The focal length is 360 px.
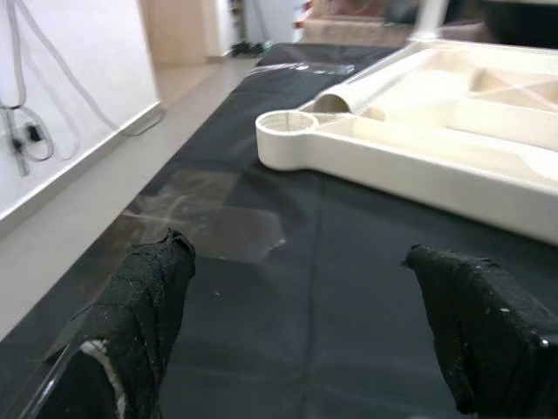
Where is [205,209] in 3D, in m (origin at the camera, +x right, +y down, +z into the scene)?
(-0.056, 0.000, 0.267)

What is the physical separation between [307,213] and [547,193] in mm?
150

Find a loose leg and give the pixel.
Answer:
(366, 88)

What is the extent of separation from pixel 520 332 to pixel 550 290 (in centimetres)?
17.2

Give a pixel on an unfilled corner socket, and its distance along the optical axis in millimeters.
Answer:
(286,122), 322 millimeters

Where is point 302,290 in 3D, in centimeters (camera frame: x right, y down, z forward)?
(1.3, 4.6, 20.3)

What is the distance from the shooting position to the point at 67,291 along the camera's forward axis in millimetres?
197

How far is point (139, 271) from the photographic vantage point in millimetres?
75

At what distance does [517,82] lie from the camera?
0.395 meters

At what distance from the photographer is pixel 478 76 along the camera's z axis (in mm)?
422

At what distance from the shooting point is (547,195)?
208mm

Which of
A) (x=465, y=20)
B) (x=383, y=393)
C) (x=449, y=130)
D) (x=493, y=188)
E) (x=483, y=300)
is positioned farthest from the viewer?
(x=465, y=20)

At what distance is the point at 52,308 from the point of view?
0.188 metres

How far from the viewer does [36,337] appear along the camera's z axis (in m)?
0.172

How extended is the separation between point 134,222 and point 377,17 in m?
1.013

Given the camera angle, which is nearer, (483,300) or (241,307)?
(483,300)

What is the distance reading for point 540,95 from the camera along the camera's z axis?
378 mm

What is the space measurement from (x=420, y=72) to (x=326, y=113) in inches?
7.39

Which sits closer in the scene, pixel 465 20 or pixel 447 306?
pixel 447 306
